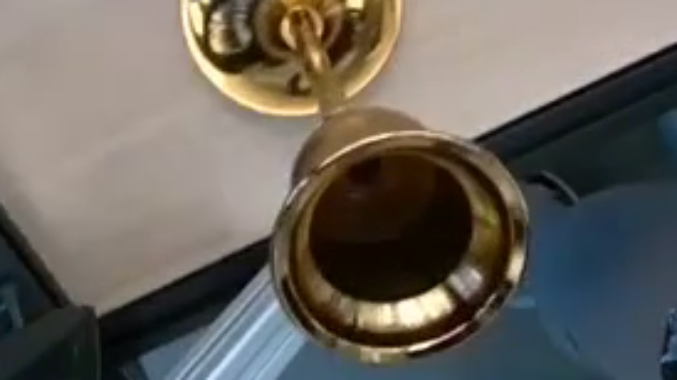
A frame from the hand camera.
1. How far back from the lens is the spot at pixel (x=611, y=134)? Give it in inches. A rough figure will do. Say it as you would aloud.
Eleven inches
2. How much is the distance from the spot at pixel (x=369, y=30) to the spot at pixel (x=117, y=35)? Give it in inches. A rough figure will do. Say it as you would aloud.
Three inches
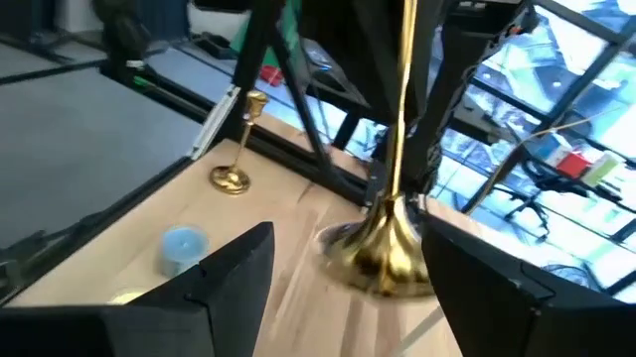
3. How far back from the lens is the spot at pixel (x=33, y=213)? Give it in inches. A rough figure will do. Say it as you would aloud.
Forty-nine inches
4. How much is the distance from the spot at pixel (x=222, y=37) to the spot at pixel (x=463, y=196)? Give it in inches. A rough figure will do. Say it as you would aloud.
One hundred twelve inches
